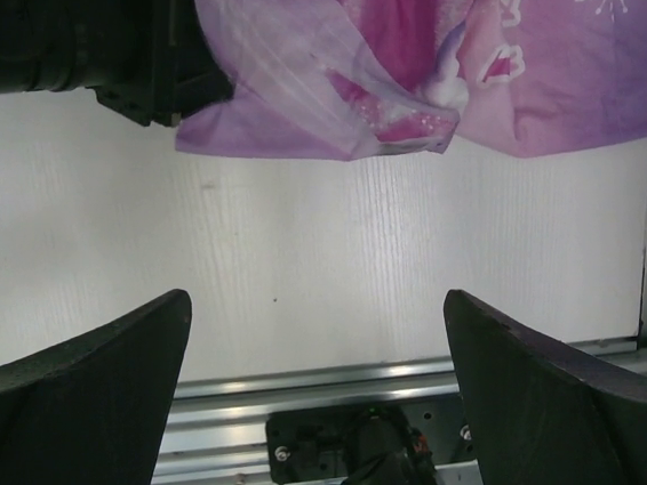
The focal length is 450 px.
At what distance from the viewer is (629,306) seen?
1.380 ft

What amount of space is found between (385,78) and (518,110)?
0.123 metres

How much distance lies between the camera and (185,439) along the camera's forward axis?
0.414 metres

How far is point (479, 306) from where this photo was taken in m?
0.122

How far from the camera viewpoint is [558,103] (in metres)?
0.369

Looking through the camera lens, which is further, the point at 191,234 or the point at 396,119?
the point at 191,234

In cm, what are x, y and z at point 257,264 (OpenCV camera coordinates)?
(-5.6, 1.8, 38.1)

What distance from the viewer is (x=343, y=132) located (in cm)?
36.2

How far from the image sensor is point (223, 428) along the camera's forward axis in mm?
414

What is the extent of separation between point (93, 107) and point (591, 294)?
0.460m

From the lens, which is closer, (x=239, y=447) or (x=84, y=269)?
(x=84, y=269)

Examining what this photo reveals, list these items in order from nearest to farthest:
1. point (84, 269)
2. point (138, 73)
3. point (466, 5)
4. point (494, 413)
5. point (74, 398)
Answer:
1. point (74, 398)
2. point (494, 413)
3. point (138, 73)
4. point (466, 5)
5. point (84, 269)

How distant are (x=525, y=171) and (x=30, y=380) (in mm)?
391

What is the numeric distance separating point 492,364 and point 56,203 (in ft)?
1.175

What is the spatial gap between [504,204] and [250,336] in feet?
0.822

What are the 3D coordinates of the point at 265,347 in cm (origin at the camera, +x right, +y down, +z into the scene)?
(-5.1, 9.3, 40.0)

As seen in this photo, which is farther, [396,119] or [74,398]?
[396,119]

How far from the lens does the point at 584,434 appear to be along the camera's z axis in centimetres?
7.0

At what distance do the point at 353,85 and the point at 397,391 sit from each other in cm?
27.5

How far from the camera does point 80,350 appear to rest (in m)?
0.091

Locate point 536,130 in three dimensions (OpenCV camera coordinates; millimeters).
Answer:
(180, -95, 373)

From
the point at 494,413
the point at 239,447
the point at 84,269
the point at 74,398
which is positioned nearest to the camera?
the point at 74,398

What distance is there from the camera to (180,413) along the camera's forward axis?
1.341ft
